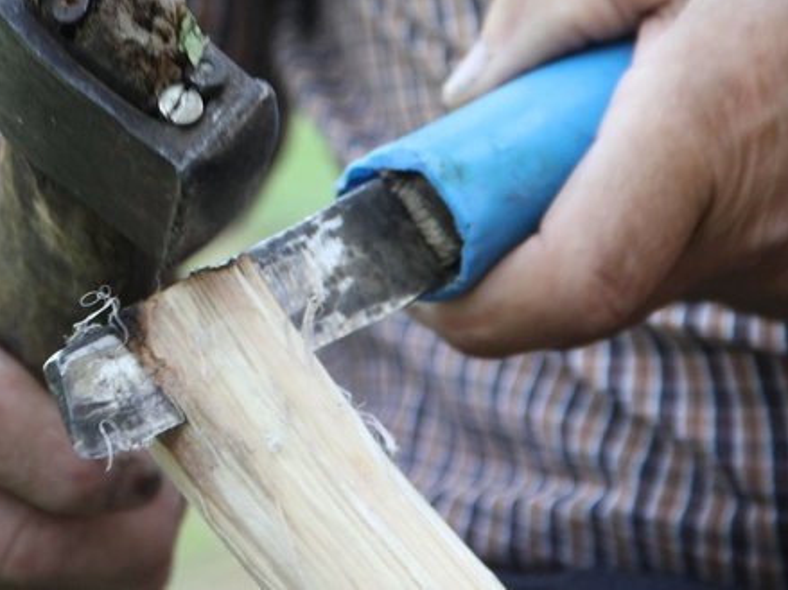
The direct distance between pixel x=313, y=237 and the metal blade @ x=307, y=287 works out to 1.4 cm.
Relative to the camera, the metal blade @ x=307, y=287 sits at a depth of 60.9 cm.
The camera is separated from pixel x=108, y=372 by 58.3 cm.
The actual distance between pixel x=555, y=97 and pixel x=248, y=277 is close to 10.7 cm.
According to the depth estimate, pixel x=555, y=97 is 64.7 cm from the camera.
